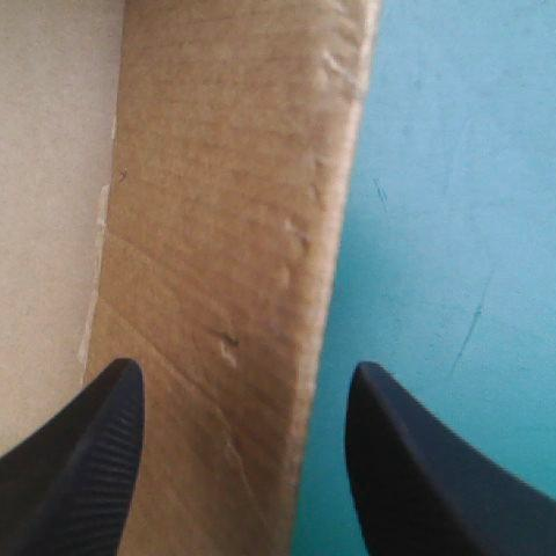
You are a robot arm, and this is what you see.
Q: What's the left-right and up-down distance between where the gripper is pointing and the cover at 228,232? No need to be exact. Don't use digits.
A: left: zero centimetres / up: four centimetres
Q: Estimate how much forward motion is left before the fingertips draw even with the cover at 228,232. No need to be exact. Don't use digits.
A: one centimetre
